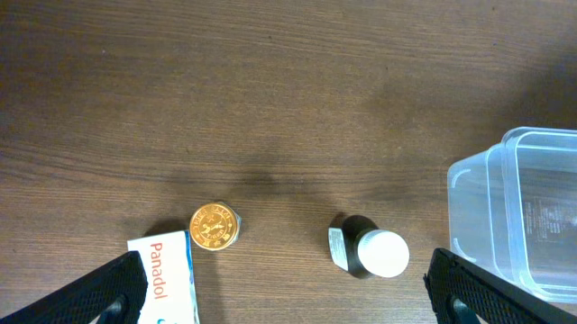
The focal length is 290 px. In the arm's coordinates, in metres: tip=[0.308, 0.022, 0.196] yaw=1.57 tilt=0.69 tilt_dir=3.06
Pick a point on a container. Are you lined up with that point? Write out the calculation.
Container: at (514, 183)
Going straight down, the gripper lands at: (273, 241)
Gap right in the picture ~ 0.183 m
Gap up in the picture ~ 0.049 m
Picture right, in the arm's axes = (cos(yaw), sin(yaw)) = (cos(1.57), sin(1.57)) = (0.001, 1.000)
Picture up, in the arm's axes = (-sin(yaw), cos(yaw)) = (-1.000, 0.001)
Move = gap right * picture right + gap up * picture up = 0.183 * (0.001, 1.000) + 0.049 * (-1.000, 0.001) = (-0.049, 0.183) m
Target = tip + move = (0.308, 0.022) + (-0.049, 0.183) = (0.259, 0.205) m
Length of the move = sqrt((-0.049)**2 + 0.183**2) = 0.189 m
Lined up (within 0.02 m)? 0.189 >= 0.02, so no
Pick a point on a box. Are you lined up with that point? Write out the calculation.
Box: at (165, 250)
Going straight down, the gripper lands at: (273, 241)
Gap right in the picture ~ -0.096 m
Gap up in the picture ~ -0.008 m
Picture right, in the arm's axes = (cos(yaw), sin(yaw)) = (cos(1.57), sin(1.57)) = (0.001, 1.000)
Picture up, in the arm's axes = (-sin(yaw), cos(yaw)) = (-1.000, 0.001)
Move = gap right * picture right + gap up * picture up = -0.096 * (0.001, 1.000) + (-0.008) * (-1.000, 0.001) = (0.008, -0.096) m
Target = tip + move = (0.308, 0.022) + (0.008, -0.096) = (0.316, -0.074) m
Length of the move = sqrt(0.008**2 + (-0.096)**2) = 0.096 m
Lined up (within 0.02 m)? 0.096 >= 0.02, so no
